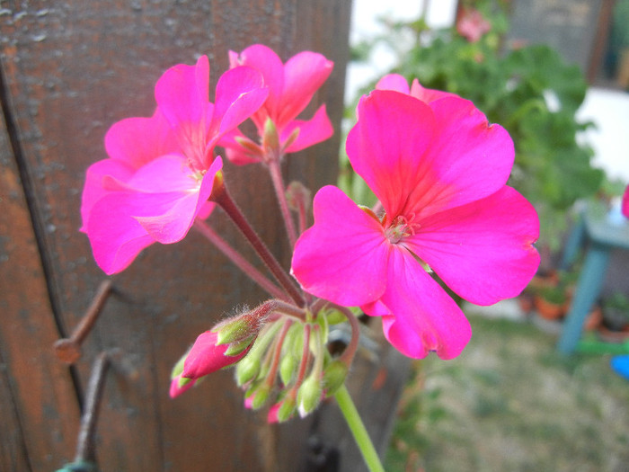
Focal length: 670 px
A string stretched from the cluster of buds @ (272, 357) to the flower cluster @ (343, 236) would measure 5 cm.
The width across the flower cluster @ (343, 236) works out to 9 cm.
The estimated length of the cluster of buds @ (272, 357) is 4 cm.
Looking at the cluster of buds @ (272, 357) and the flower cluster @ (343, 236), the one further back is the cluster of buds.
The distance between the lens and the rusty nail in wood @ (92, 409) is 16 cm.
